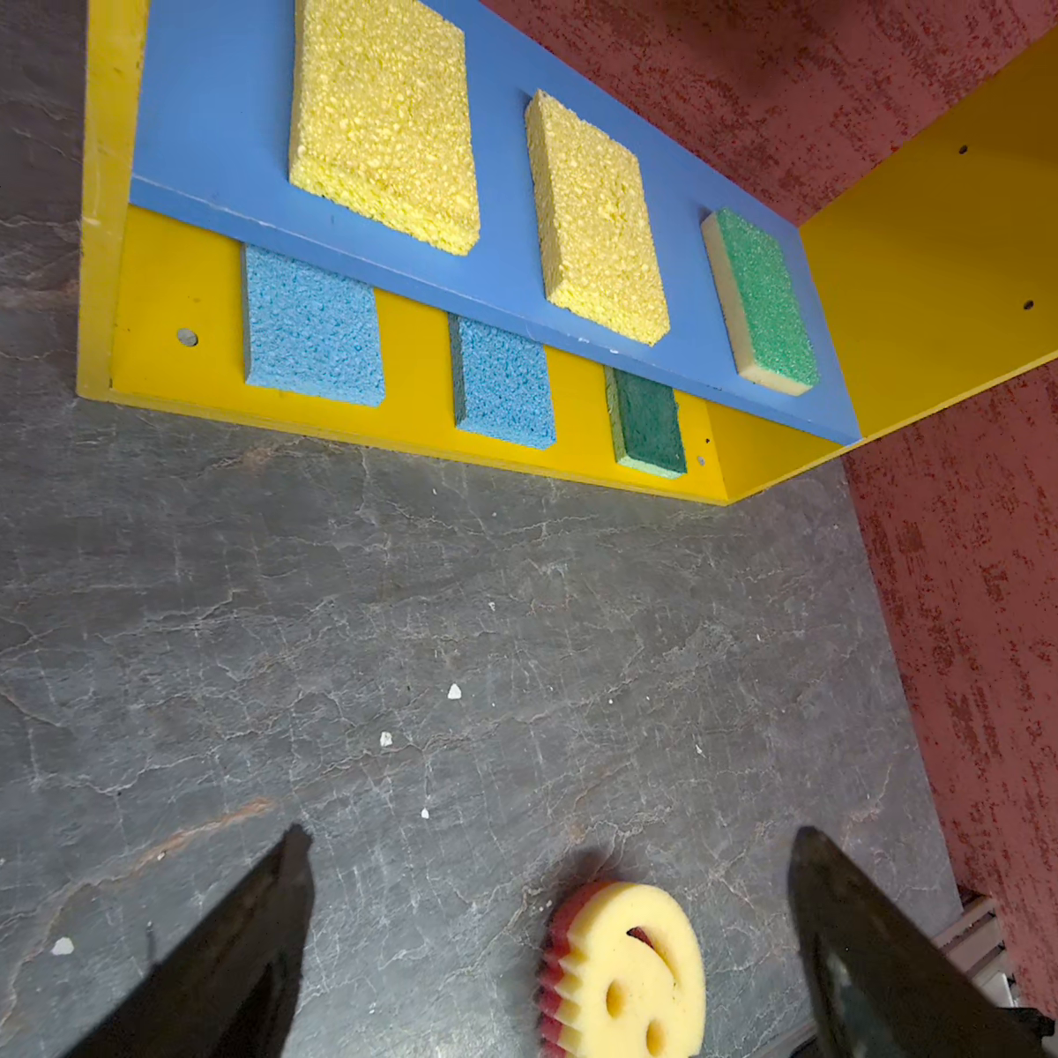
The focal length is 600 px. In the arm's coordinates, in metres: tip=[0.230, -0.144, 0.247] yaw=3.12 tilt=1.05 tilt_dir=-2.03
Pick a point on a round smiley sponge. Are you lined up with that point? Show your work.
Round smiley sponge: pixel (627, 970)
Where the gripper would land if lowered vertically: (224, 842)
Gap right in the image ≈ 0.208 m
Gap up in the image ≈ -0.064 m
Image right, in the arm's axes = (cos(yaw), sin(yaw)) = (cos(3.12), sin(3.12)) = (-1.000, 0.022)
Image up, in the arm's axes = (-sin(yaw), cos(yaw)) = (-0.022, -1.000)
Move = gap right × image right + gap up × image up = 0.208 × (-1.000, 0.022) + (-0.064) × (-0.022, -1.000) = (-0.207, 0.069) m
New position = tip + move = (0.230, -0.144) + (-0.207, 0.069) = (0.023, -0.075) m
Distance to move = √((-0.207)² + 0.069²) = 0.218 m
Lined up (within 0.02 m)? 0.218 ≥ 0.02, so no
